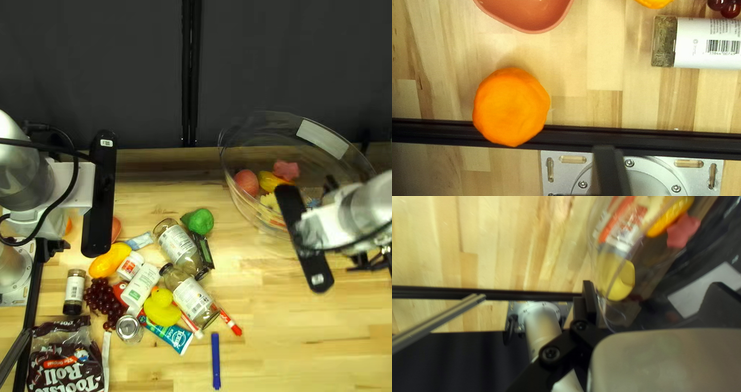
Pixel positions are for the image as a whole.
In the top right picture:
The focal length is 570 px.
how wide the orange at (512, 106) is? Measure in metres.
0.069 m
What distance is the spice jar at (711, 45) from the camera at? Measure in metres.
0.473 m
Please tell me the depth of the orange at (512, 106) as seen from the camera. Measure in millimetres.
519 mm
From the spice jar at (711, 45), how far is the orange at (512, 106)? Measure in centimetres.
18.1 cm
